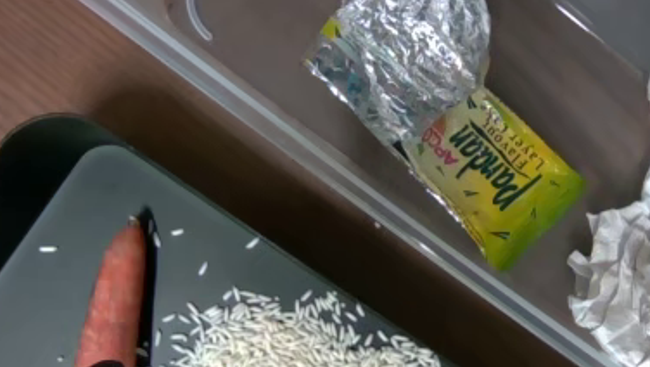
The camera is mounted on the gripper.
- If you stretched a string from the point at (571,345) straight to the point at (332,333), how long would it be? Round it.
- About 11 cm.
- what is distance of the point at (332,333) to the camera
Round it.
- About 25 cm.
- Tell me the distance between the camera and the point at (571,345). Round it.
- About 25 cm.
